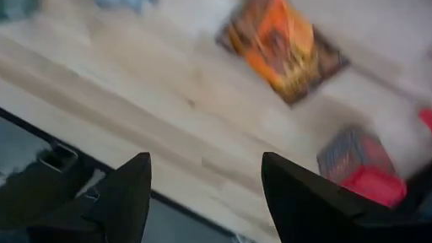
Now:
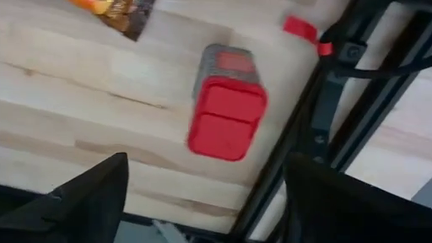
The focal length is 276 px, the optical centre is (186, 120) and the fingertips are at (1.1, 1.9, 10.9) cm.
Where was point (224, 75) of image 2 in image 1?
[374, 164]
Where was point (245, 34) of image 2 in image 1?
[380, 123]
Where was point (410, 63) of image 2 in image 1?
out of view
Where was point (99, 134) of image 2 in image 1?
[224, 160]
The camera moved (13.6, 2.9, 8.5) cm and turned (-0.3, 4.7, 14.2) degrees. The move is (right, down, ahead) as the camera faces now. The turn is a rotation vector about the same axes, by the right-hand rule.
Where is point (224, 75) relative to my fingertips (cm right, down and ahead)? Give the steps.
In image 1: (374, 164)
Lens distortion: small
Corrected for the turn = (374, 164) rotated by (0.3, -4.7, -14.2) degrees = (347, 118)
Disparity in x = 347 - 224 = 123 px
Pixels from centre = 347 - 186 = 161 px
Depth = (focal length × move right - pixels from centre × move ahead) / disparity = (276 × 13.6 - 161 × 8.5) / 123 = (3753.6 - 1368.5) / 123 = 2385.1 / 123 = 19.4 cm
Right of the camera = (x - centre x) × depth / focal length = (224 - 186) × 19.4 / 276 = 2.7 cm
Down from the camera = (y - centre y) × depth / focal length = (75 - 120) × 19.4 / 276 = -3.2 cm
From the fingertips = (right, down, depth) - fingertips = (2.7, -3.2, 19.4) - (1.1, 1.9, 10.9) = (1.6, -5.1, 8.5) cm
Would the fingertips close on that exact spot? no
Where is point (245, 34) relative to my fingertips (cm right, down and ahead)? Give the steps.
In image 1: (380, 123)
Lens distortion: small
Corrected for the turn = (380, 123) rotated by (0.3, -4.7, -14.2) degrees = (343, 79)
Disparity in x = 343 - 245 = 98 px
Pixels from centre = 343 - 186 = 157 px
Depth = (focal length × move right - pixels from centre × move ahead) / disparity = (276 × 13.6 - 157 × 8.5) / 98 = (3753.6 - 1334.5) / 98 = 2419.1 / 98 = 24.7 cm
Right of the camera = (x - centre x) × depth / focal length = (245 - 186) × 24.7 / 276 = 5.3 cm
Down from the camera = (y - centre y) × depth / focal length = (34 - 120) × 24.7 / 276 = -7.7 cm
From the fingertips = (right, down, depth) - fingertips = (5.3, -7.7, 24.7) - (1.1, 1.9, 10.9) = (4.2, -9.6, 13.8) cm
Would the fingertips close on that exact spot? no
